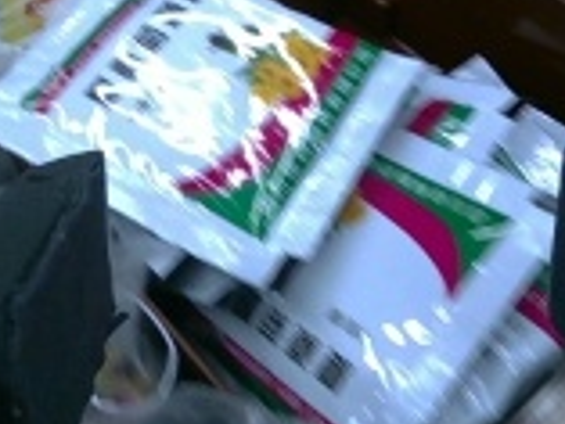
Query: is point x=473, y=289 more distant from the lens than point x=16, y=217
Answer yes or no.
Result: Yes
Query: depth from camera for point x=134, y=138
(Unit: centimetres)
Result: Estimated at 17.2 cm.
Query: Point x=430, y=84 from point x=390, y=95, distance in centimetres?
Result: About 2.8 cm apart.
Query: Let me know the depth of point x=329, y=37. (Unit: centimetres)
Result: Approximately 18.6 cm.
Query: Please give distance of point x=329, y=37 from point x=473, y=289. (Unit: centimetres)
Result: Roughly 6.8 cm.
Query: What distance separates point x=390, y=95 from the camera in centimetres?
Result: Looks like 18.2 cm.
